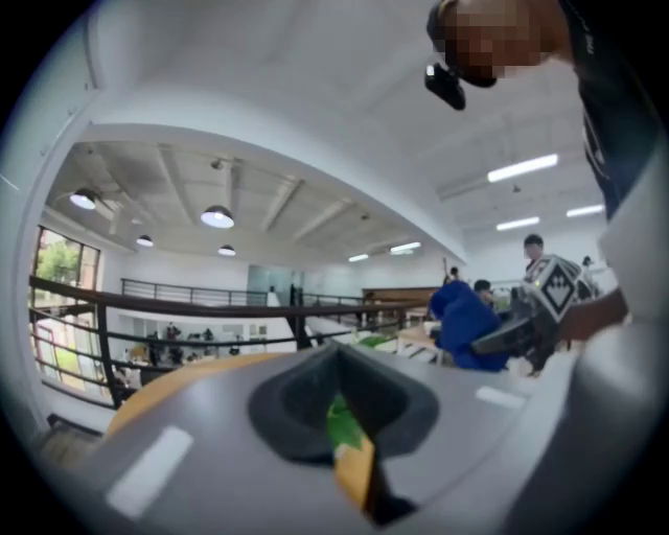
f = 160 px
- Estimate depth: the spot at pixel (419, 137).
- The camera is 2078 millimeters from the spot at pixel (419, 137).
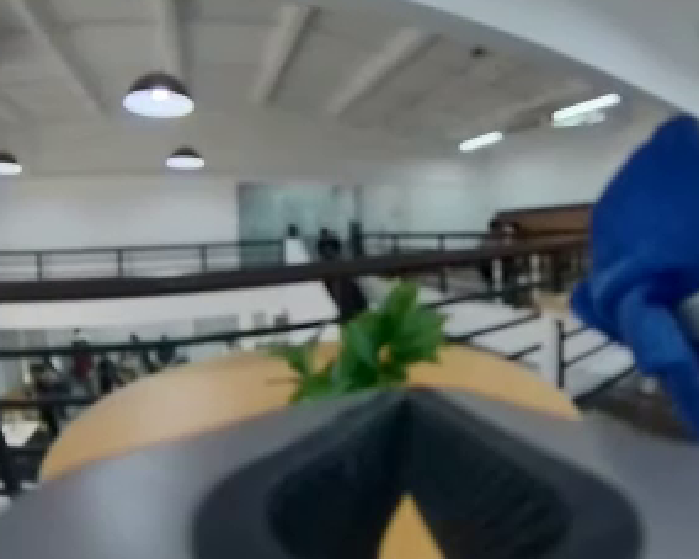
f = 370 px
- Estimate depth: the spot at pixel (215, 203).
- The camera is 5847 millimeters from the spot at pixel (215, 203).
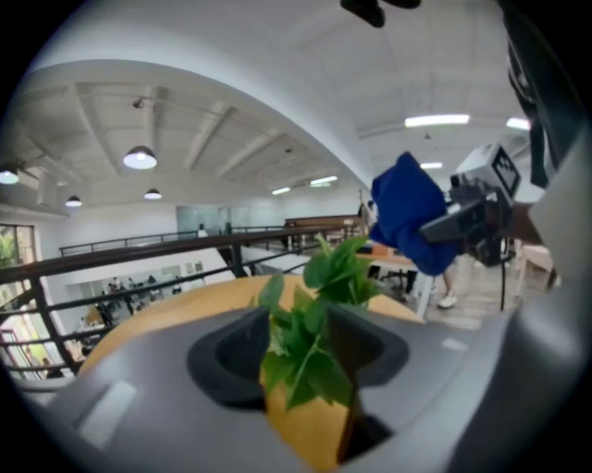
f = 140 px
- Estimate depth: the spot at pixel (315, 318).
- The camera is 182 millimeters from the spot at pixel (315, 318).
